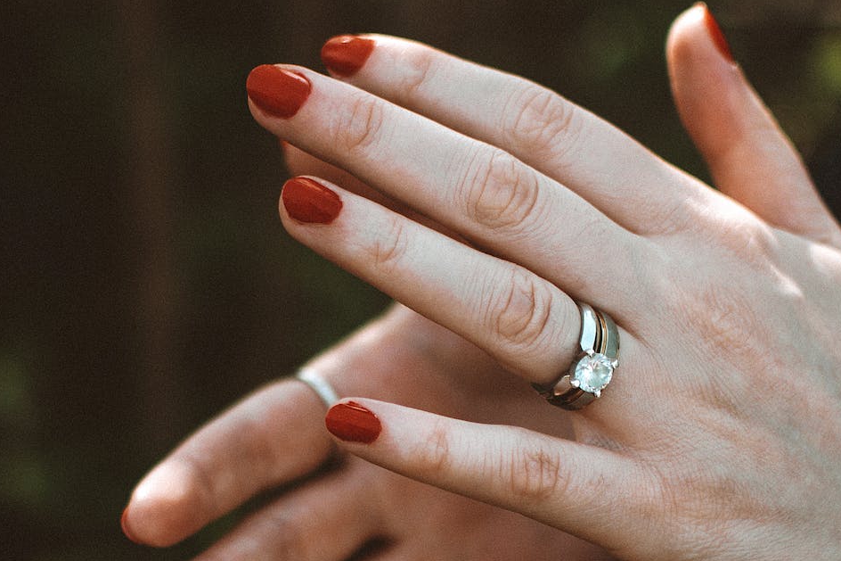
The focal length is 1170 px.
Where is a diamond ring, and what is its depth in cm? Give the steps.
Pixel: (586, 362)
Opposite edges: (565, 409), (610, 315)
Size in the image = √((610 − 565)² + (409 − 315)²) = 104 px
Real size ≈ 2.1 cm
Depth = focal length × real size ÷ size in the image = 1170 × 2.1 ÷ 104 = 23.6 cm
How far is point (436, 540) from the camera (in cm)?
32.4
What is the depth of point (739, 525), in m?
0.24
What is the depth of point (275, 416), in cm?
30.3
